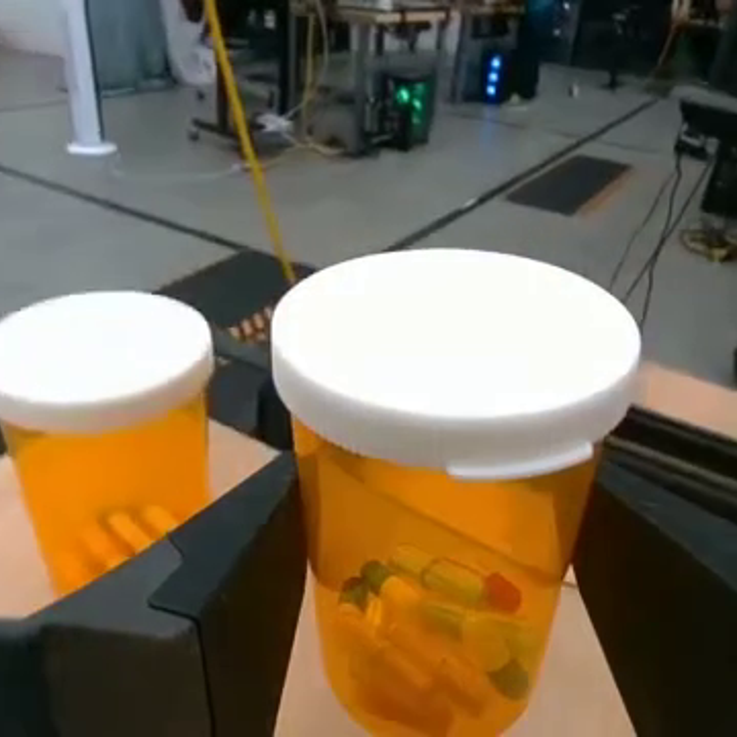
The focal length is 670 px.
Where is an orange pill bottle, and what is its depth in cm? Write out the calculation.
Position in the image: (93, 365)
Edge pixels: (14, 463), (205, 388)
Apparent size = sqrt((205 - 14)**2 + (463 - 388)**2) = 205 px
Real size ~ 4.0 cm
Distance = focal length * real size / apparent size = 670 * 4.0 / 205 = 13.1 cm
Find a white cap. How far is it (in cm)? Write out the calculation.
Position in the image: (457, 355)
Edge pixels: (273, 364), (637, 364)
Apparent size = 637 - 273 = 364 px
Real size ~ 4.1 cm
Distance = focal length * real size / apparent size = 670 * 4.1 / 364 = 7.5 cm
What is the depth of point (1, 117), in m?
4.26
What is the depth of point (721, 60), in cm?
102.3
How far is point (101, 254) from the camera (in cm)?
265.0
